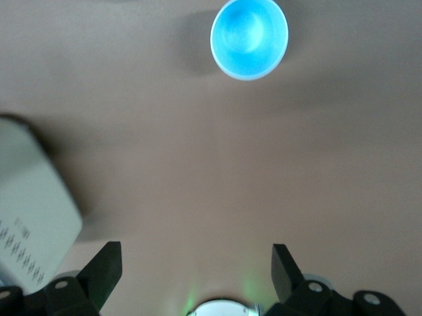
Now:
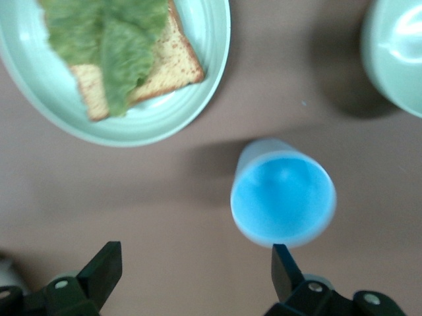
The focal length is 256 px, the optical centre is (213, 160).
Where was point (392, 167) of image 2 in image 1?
[347, 30]
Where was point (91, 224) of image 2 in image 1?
[95, 88]
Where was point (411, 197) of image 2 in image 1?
[360, 59]
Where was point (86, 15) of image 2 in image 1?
out of view
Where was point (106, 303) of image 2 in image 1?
[111, 163]
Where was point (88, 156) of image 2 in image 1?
[89, 17]
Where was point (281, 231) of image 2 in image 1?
[252, 69]
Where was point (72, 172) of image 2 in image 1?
[76, 34]
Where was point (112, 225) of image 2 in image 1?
[114, 88]
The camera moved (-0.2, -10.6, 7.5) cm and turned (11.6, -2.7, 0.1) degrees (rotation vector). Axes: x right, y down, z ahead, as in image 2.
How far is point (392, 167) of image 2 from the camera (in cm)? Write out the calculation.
In image 1: (347, 30)
Lens distortion: small
With the camera's turn undone = (347, 30) rotated by (-11.6, 2.7, -0.1) degrees = (351, 87)
Disparity in y = 87 - 167 = -80 px
Pixels from centre = 87 - 160 = -73 px
Depth = (focal length × move down - pixels from centre × move ahead) / disparity = (256 × (-10.6) - (-73) × 7.5) / (-80) = (-2713.6 - (-547.5)) / (-80) = -2166.1 / (-80) = 27.1 cm
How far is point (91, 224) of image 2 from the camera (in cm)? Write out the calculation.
In image 1: (95, 88)
Lens distortion: small
With the camera's turn undone = (95, 88) rotated by (-11.6, 2.7, -0.1) degrees = (113, 143)
Disparity in y = 143 - 224 = -81 px
Pixels from centre = 143 - 160 = -17 px
Depth = (focal length × move down - pixels from centre × move ahead) / disparity = (256 × (-10.6) - (-17) × 7.5) / (-81) = (-2713.6 - (-127.5)) / (-81) = -2586.1 / (-81) = 31.9 cm
